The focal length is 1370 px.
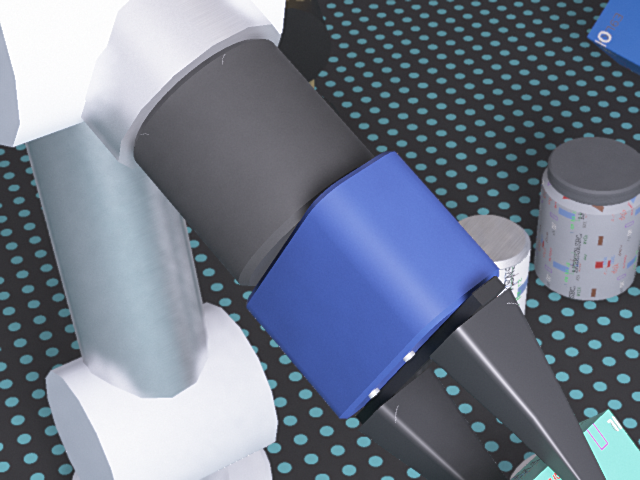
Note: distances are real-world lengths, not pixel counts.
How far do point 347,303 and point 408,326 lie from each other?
0.097 feet

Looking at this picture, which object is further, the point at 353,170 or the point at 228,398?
the point at 228,398

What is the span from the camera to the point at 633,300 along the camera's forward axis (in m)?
1.170

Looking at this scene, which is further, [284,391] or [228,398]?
[284,391]

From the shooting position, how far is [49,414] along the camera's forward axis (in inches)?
42.60

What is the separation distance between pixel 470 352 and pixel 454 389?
612 mm

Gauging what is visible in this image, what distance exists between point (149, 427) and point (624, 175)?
460 mm

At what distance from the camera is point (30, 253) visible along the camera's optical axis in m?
1.239

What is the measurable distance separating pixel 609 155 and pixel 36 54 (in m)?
0.713

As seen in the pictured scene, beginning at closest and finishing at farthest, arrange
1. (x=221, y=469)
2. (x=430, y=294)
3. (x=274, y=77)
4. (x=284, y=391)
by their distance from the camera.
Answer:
(x=430, y=294) < (x=274, y=77) < (x=221, y=469) < (x=284, y=391)

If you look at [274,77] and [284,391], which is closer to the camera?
[274,77]

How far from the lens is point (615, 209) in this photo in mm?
1106

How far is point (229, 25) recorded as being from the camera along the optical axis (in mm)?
527

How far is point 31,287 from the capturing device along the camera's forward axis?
1.202 metres

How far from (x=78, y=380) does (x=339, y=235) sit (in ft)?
1.412

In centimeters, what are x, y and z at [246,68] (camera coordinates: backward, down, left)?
(-52.5, -6.6, 2.8)

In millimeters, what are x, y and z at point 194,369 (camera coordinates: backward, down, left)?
(-890, 84, 81)

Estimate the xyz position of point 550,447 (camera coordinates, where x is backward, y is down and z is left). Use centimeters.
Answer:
(-49.2, 7.4, -8.3)

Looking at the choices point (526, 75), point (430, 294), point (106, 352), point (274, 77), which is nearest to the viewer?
point (430, 294)

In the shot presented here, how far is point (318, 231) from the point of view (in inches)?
19.80

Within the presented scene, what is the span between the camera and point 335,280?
510 millimetres

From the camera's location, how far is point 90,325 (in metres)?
0.863

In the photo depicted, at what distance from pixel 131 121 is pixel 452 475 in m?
0.186
